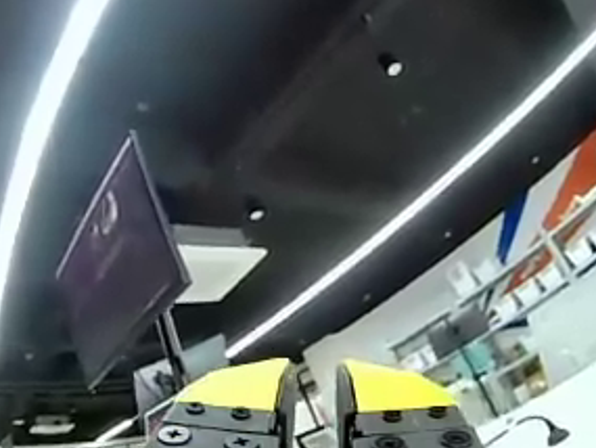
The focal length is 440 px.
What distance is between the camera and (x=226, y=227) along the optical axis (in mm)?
3726

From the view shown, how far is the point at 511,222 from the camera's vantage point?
524.8 cm

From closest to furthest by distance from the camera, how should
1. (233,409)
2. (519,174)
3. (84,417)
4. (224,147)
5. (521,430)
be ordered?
(233,409), (521,430), (224,147), (519,174), (84,417)

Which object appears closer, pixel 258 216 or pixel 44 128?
pixel 44 128

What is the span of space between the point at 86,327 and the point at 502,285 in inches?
205.36

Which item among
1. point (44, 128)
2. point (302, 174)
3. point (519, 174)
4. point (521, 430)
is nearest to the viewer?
point (521, 430)

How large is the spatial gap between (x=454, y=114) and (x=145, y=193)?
3.277 metres

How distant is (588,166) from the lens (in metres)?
4.479

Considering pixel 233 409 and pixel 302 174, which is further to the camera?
pixel 302 174

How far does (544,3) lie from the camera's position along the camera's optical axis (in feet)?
8.994

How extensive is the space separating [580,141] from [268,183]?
397.9 cm

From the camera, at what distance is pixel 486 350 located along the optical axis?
3.763 meters

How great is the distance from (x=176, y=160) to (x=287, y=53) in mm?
1063

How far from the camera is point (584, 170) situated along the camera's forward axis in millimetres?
4518

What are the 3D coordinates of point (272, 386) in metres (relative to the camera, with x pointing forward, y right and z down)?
(0.091, -0.006, 0.035)

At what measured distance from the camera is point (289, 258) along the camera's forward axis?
4.471m

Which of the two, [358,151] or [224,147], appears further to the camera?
[358,151]

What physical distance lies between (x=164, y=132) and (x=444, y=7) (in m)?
2.048

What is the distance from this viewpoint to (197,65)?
95.19 inches

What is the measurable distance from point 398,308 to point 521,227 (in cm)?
198.2

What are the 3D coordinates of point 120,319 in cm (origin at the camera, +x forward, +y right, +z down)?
(89.6, -38.5, 21.6)

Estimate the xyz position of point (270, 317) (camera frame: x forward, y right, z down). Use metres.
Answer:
(5.240, -0.330, 1.127)

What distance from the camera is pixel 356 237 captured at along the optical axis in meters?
4.614
